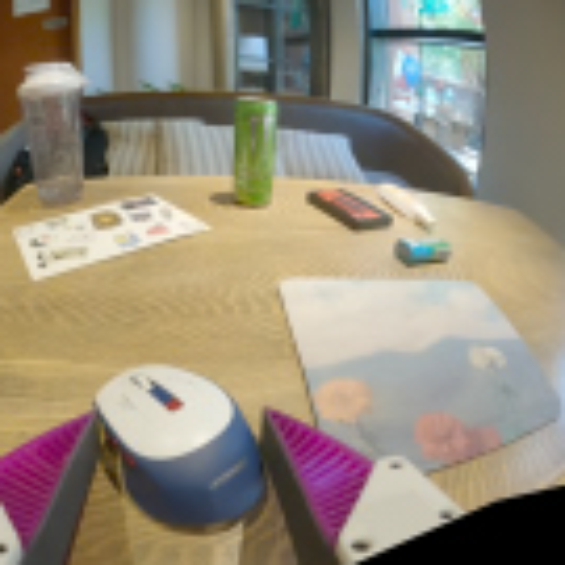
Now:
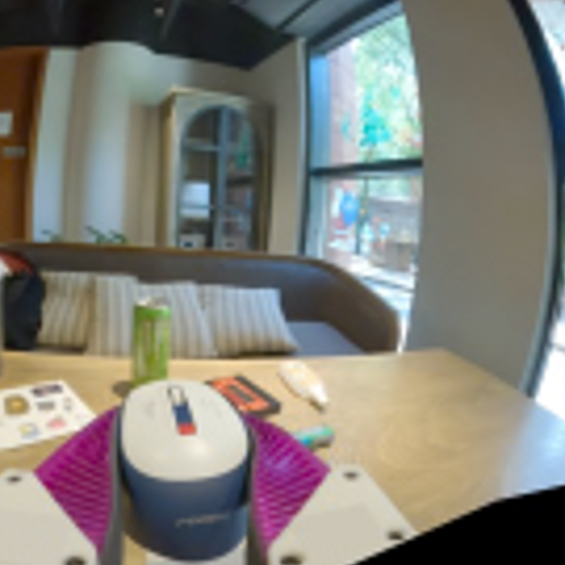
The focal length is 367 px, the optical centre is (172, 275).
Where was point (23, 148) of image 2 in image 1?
[64, 18]
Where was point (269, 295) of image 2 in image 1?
[341, 141]
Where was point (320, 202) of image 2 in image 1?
[381, 63]
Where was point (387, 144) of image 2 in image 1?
[446, 14]
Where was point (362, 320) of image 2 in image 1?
[432, 172]
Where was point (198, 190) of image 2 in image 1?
[255, 44]
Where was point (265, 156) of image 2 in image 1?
[322, 15]
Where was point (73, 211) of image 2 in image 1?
[125, 69]
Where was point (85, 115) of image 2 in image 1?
out of view
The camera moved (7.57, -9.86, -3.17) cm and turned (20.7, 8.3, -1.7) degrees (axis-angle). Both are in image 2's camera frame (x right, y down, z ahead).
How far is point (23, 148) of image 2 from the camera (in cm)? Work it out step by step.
In image 1: (64, 18)
Lens distortion: too large to triangulate
Estimated depth ≈ 288.6 cm
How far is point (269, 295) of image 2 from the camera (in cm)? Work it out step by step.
In image 1: (341, 141)
Lens distortion: too large to triangulate
Estimated depth ≈ 156.2 cm
